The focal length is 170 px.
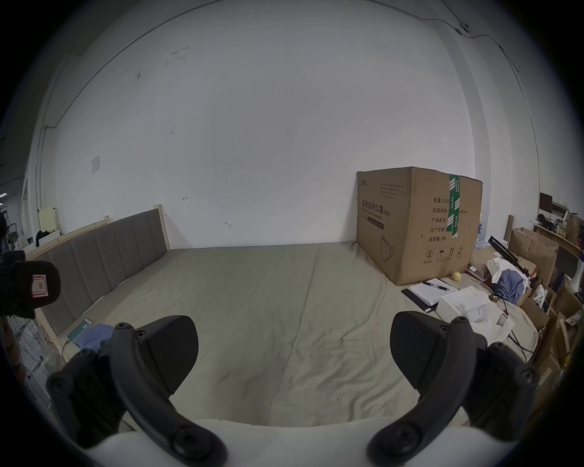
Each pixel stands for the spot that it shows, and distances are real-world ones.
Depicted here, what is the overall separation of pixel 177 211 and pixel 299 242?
38.50 inches

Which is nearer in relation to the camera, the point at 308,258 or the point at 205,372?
the point at 205,372

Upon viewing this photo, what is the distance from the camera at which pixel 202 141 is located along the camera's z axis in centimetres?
101.2

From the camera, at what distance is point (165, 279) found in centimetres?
74.9

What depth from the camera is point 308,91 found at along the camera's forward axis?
900 mm

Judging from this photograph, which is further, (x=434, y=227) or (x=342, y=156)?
(x=342, y=156)

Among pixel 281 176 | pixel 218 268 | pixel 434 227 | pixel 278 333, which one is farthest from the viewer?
pixel 281 176

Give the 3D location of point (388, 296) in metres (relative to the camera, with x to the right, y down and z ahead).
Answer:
(0.374, 0.243, 0.575)

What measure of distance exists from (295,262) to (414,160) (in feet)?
3.72

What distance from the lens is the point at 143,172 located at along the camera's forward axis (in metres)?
1.06

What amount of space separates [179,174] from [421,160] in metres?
1.82

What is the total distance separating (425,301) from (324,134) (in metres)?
1.07

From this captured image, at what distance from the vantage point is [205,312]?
53.6cm

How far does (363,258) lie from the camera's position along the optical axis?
3.025 ft

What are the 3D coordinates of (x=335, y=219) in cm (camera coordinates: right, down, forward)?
(29.8, -9.6, 116.4)

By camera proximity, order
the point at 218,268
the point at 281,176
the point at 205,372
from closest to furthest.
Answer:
the point at 205,372
the point at 218,268
the point at 281,176

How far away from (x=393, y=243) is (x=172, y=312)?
955 millimetres

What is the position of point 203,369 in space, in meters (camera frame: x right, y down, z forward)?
(-0.227, 0.348, 0.317)

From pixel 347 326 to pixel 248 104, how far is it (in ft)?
4.39

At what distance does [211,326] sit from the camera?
0.47 m

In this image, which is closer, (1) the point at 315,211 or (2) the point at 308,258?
(2) the point at 308,258

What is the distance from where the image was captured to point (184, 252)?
3.731 ft

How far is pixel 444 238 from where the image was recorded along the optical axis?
568 millimetres
